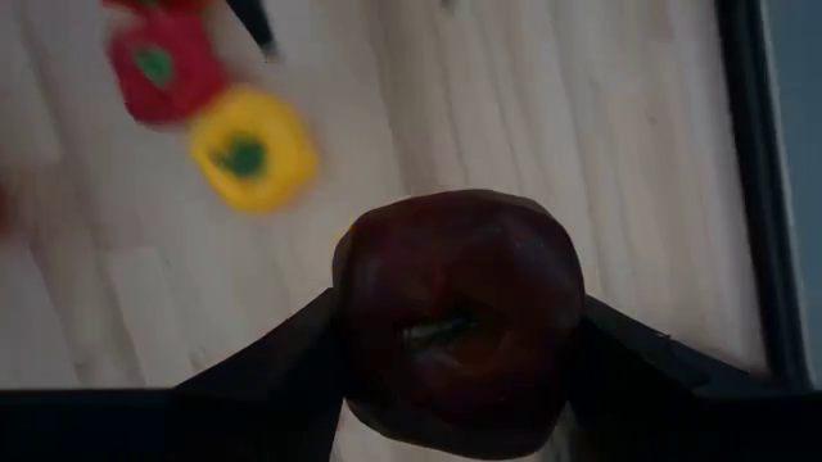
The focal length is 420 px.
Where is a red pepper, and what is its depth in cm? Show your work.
Location: (161, 53)
Endpoints: (121, 89), (210, 47)
Size in the image = √((210 − 121)² + (89 − 47)²) = 98 px
Real size ≈ 6.3 cm
Distance = focal length × real size ÷ size in the image = 420 × 6.3 ÷ 98 = 27.0 cm
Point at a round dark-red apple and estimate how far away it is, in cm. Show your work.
Location: (457, 275)
Endpoints: (341, 324), (577, 324)
Size in the image = 577 − 341 = 236 px
Real size ≈ 4.9 cm
Distance = focal length × real size ÷ size in the image = 420 × 4.9 ÷ 236 = 8.7 cm
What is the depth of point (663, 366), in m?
0.07
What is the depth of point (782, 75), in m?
0.32
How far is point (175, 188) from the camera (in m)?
0.33
